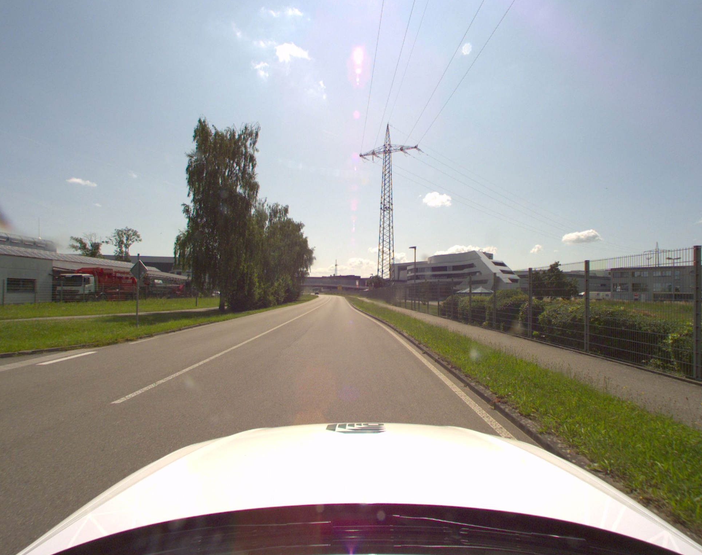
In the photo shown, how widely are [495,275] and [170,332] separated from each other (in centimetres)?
1262

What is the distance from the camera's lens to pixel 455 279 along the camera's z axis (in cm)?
1762

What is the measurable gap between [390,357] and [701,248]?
5670 mm

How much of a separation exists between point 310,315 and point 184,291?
122 feet

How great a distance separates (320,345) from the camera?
10102 millimetres

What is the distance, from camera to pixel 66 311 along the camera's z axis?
22.9m

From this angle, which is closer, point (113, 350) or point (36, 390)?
point (36, 390)

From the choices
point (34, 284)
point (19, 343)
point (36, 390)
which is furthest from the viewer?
point (34, 284)

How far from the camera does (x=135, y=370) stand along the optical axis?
7084 mm

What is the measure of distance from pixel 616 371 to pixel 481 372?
2.63 meters

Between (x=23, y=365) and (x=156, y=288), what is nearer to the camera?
(x=23, y=365)

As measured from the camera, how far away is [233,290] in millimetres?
31084

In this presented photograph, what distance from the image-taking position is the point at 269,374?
260 inches

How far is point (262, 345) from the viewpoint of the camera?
1050cm

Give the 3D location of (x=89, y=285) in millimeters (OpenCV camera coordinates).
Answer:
(-26006, 803, 34988)

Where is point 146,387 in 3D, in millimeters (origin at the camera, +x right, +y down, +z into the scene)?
(-3435, 1813, 5857)

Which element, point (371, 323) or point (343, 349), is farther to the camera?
point (371, 323)

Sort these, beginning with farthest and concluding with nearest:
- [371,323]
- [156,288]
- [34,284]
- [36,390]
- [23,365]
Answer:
1. [156,288]
2. [34,284]
3. [371,323]
4. [23,365]
5. [36,390]

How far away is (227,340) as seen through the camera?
1174 centimetres

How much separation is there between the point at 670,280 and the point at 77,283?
39717 mm

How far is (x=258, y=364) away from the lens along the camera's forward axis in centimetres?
768

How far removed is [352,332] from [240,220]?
55.3ft

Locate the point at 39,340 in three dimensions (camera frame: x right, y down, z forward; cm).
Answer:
(-1019, 204, 1145)
